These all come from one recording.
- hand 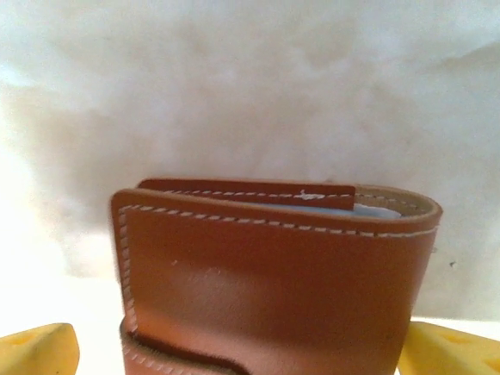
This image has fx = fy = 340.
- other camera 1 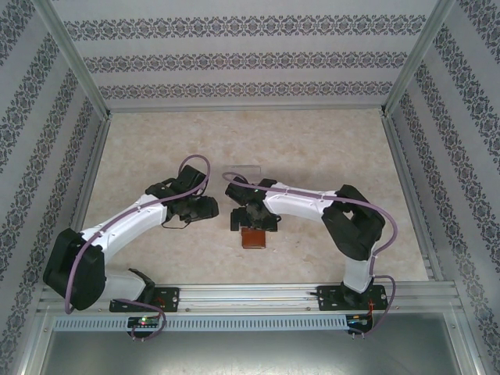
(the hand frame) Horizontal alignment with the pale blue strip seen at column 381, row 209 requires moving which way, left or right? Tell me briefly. Right, judging by the image.
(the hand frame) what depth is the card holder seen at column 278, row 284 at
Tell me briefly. Estimated at 74 mm.
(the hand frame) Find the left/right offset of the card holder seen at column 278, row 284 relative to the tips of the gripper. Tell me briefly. 9 mm to the right or so.
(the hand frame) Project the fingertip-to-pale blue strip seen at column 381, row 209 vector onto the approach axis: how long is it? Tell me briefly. Around 6 mm forward.
